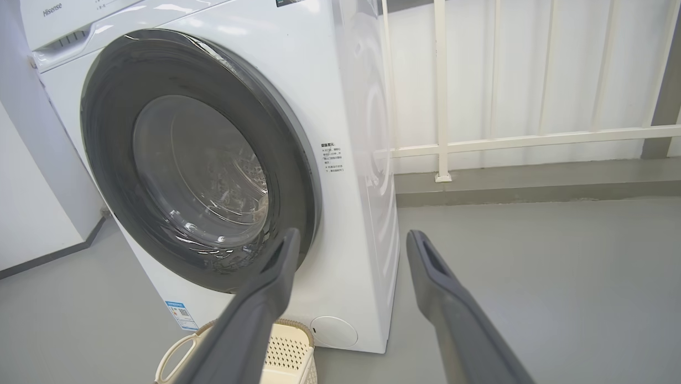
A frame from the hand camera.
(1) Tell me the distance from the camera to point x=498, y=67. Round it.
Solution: In camera coordinates, point x=498, y=67 has a depth of 1.01 metres.
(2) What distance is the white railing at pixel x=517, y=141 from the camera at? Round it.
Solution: The distance between the lens and the white railing at pixel x=517, y=141 is 1.06 metres.
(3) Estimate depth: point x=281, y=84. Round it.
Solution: The camera depth at point x=281, y=84 is 0.38 metres.
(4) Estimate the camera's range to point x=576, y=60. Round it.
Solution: In camera coordinates, point x=576, y=60 has a depth of 0.94 metres.
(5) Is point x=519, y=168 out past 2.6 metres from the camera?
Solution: no
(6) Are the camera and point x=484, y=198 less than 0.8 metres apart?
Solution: no
